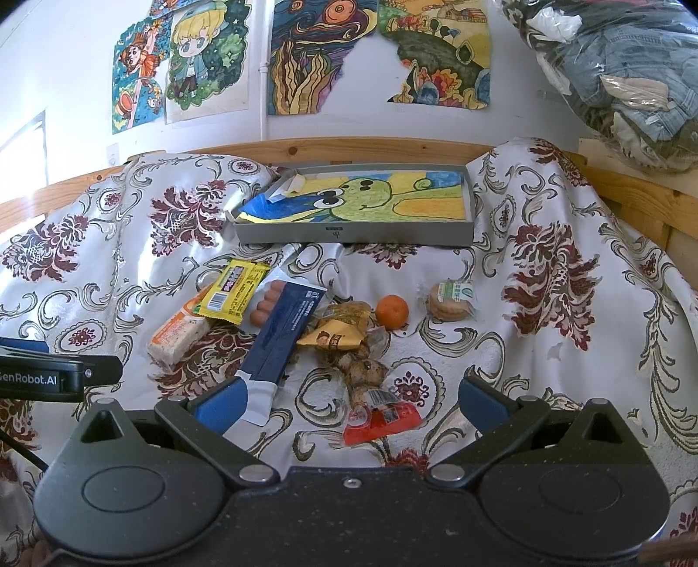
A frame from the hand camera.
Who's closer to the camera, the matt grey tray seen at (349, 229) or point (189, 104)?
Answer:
the matt grey tray seen at (349, 229)
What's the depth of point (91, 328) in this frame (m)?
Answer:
0.316 m
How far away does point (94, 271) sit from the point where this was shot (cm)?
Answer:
38.2 cm
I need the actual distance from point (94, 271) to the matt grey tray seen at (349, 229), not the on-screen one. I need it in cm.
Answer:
39.6 cm
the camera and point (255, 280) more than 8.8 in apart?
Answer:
yes
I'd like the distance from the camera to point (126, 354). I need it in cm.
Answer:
28.9 cm
